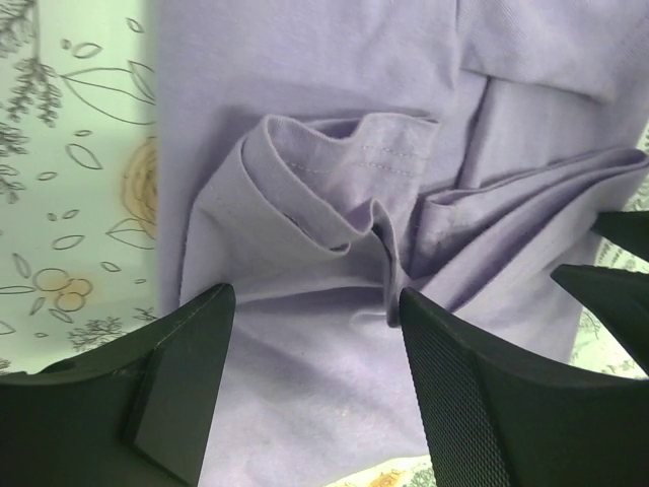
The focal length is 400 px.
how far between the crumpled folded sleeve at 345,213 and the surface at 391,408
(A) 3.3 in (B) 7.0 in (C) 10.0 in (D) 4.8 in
D
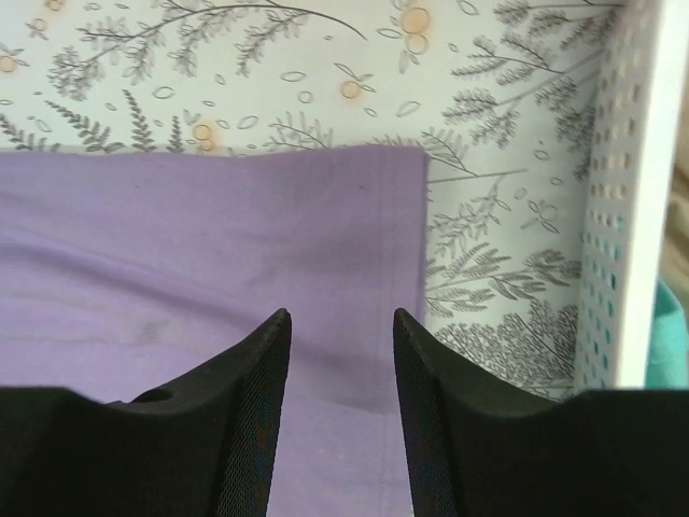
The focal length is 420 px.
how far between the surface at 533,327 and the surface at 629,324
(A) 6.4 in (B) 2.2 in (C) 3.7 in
C
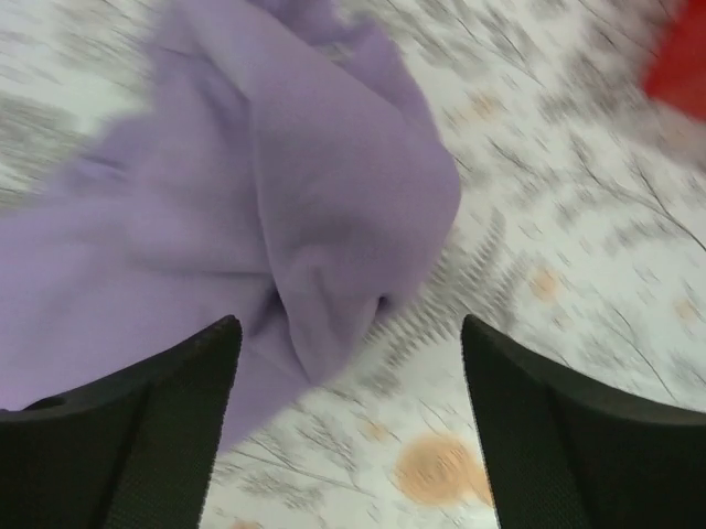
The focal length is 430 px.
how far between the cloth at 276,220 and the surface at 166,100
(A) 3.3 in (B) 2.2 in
A
